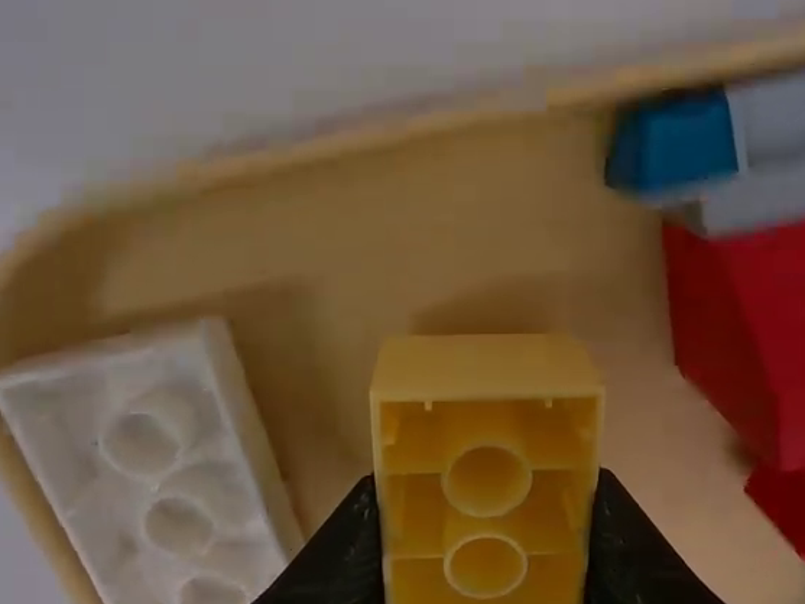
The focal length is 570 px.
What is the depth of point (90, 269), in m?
0.091
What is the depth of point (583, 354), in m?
0.091
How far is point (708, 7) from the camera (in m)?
0.087
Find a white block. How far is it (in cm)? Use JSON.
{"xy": [138, 429], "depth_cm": 9.1}
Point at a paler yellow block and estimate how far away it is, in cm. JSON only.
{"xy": [487, 419], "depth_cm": 8.5}
